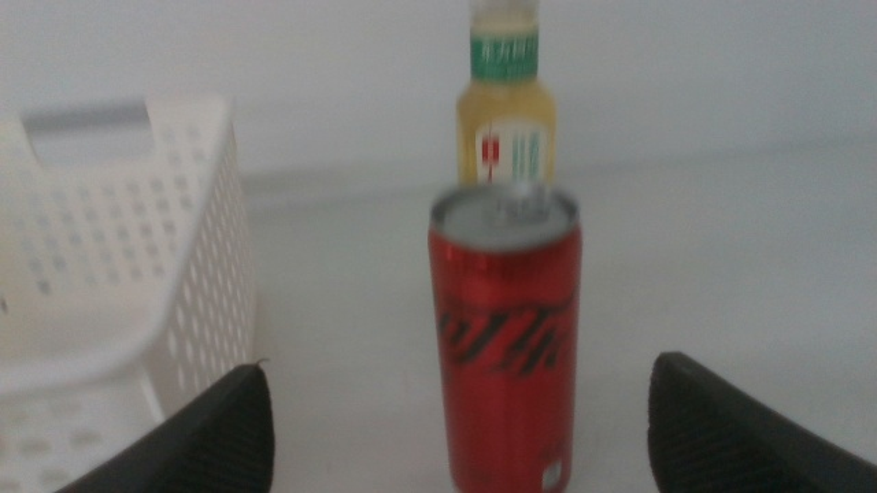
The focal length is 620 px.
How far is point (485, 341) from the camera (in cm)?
22.2
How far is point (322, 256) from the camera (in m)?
0.495
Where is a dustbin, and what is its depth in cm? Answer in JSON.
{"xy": [111, 274], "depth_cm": 42.2}
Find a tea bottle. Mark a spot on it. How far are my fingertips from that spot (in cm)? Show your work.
Where the fingertips would meet: pixel (464, 398), depth ≈ 11.9 cm
Tea bottle: pixel (500, 117), depth ≈ 36.9 cm
Forward = object depth - fingertip depth = 36.9 - 11.9 = 25.0 cm
Right of the fingertips ≈ 2.9 cm
Down from the fingertips ≈ -10.8 cm
Straight-line distance = sqrt(forward^2 + right^2 + down^2) = sqrt(25.0^2 + 2.9^2 + (-10.8)^2) = 27.4 cm
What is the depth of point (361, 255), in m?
0.495
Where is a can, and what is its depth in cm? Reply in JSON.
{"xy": [506, 341], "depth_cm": 22.1}
